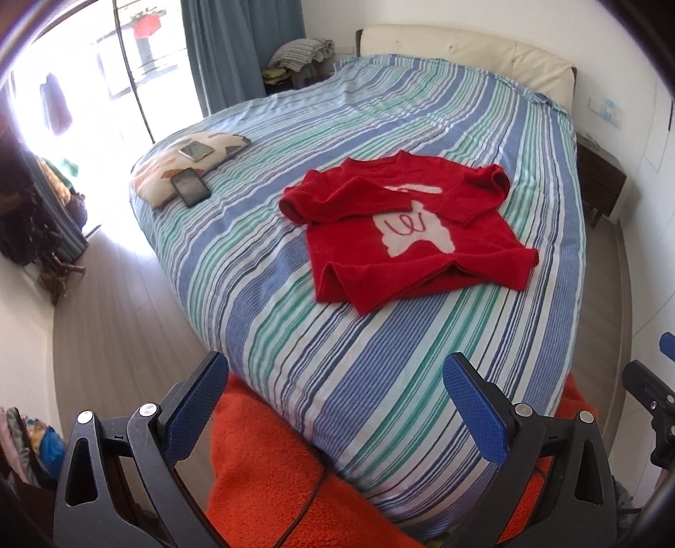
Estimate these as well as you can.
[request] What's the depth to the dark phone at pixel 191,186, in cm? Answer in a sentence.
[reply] Relative to the camera, the dark phone at pixel 191,186 sits at a depth of 60.9 cm.
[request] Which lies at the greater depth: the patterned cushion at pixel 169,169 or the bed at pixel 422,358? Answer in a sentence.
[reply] Seen from the camera, of the patterned cushion at pixel 169,169 and the bed at pixel 422,358 the further one is the patterned cushion.
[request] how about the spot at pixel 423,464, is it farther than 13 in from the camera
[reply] nope
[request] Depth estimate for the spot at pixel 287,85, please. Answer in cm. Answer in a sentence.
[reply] The spot at pixel 287,85 sits 202.6 cm from the camera.
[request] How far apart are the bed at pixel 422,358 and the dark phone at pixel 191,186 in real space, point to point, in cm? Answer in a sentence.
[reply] The bed at pixel 422,358 and the dark phone at pixel 191,186 are 68.9 cm apart.
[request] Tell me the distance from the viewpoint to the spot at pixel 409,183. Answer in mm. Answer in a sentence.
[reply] From the viewpoint of this photo, the spot at pixel 409,183 is 502 mm away.
